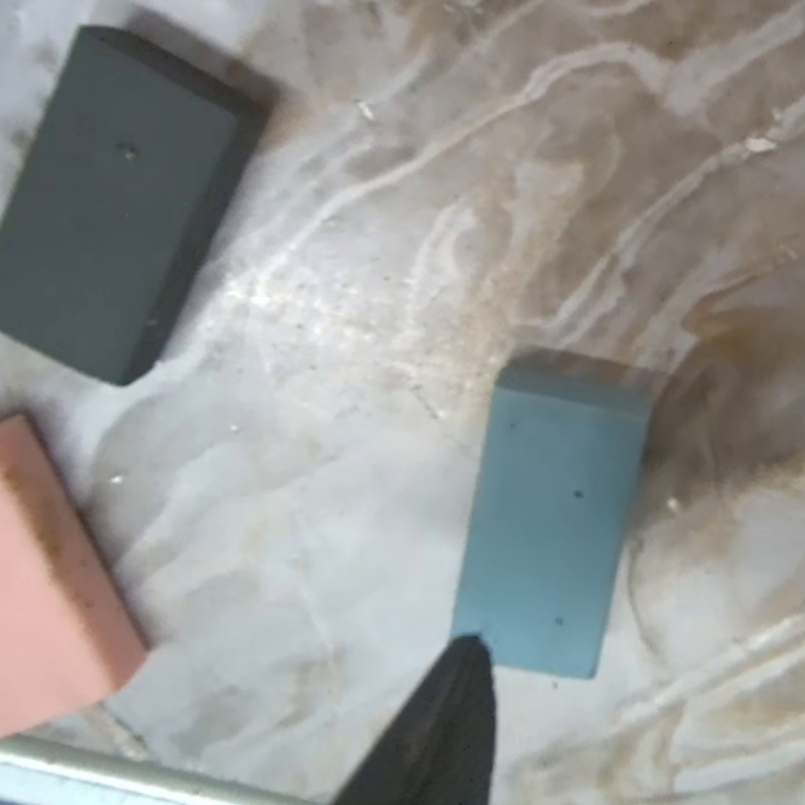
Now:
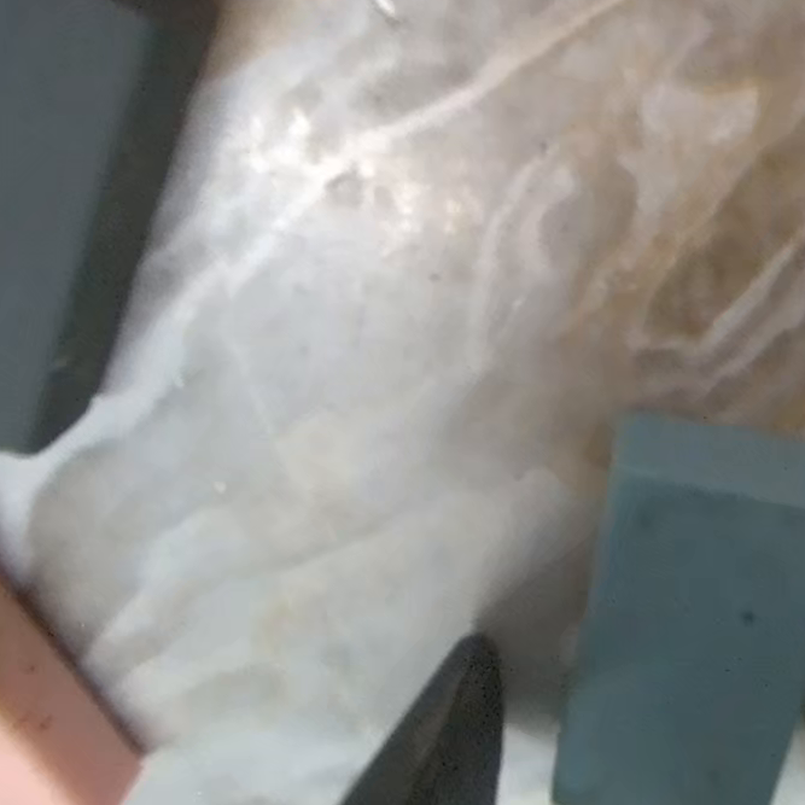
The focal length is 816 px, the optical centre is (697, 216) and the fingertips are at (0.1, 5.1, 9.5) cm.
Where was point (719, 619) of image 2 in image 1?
[560, 497]
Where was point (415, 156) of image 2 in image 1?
[379, 202]
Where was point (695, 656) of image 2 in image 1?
[545, 524]
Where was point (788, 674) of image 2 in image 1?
[606, 535]
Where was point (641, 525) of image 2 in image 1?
[509, 428]
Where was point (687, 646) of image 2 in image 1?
[540, 516]
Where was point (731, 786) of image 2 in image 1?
[572, 628]
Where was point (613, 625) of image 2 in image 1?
[492, 506]
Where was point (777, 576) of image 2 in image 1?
[597, 463]
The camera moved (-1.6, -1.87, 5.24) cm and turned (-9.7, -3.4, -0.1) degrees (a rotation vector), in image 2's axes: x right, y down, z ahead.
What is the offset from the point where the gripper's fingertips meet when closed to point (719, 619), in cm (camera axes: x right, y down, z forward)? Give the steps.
Match in image 1: (560, 497)
Lens distortion: small
Corrected for the turn = (560, 497) rotated by (9.7, 3.4, 0.1) degrees = (614, 348)
Disparity in y = 348 - 619 = -271 px
Pixels from centre = 348 - 216 = 132 px
Depth = (focal length × move down - pixels from centre × move ahead) / disparity = (816 × (-1.87) - 132 × 5.24) / (-271) = (-1525.92 - 691.68) / (-271) = -2217.6 / (-271) = 8.2 cm
Right of the camera ≈ 0.2 cm
Down from the camera ≈ 3.8 cm
From the fingertips = (right, down, depth) - fingertips = (0.2, 3.8, 8.2) - (0.1, 5.1, 9.5) = (0.1, -1.3, -1.3) cm
Would closing now pinch that exact spot? maybe
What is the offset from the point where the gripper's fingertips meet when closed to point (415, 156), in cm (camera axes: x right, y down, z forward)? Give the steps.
Match in image 1: (379, 202)
Lens distortion: small
Corrected for the turn = (379, 202) rotated by (9.7, 3.4, 0.1) degrees = (429, 63)
Disparity in y = 63 - 156 = -93 px
Pixels from centre = 63 - 216 = -153 px
Depth = (focal length × move down - pixels from centre × move ahead) / disparity = (816 × (-1.87) - (-153) × 5.24) / (-93) = (-1525.92 - (-801.72)) / (-93) = -724.2 / (-93) = 7.8 cm
Right of the camera = (x - centre x) × depth / focal length = (415 - 697) × 7.8 / 816 = -2.7 cm
Down from the camera = (y - centre y) × depth / focal length = (156 - 216) × 7.8 / 816 = -0.6 cm
From the fingertips = (right, down, depth) - fingertips = (-2.7, -0.6, 7.8) - (0.1, 5.1, 9.5) = (-2.8, -5.7, -1.7) cm
Would closing now pinch that exact spot? no
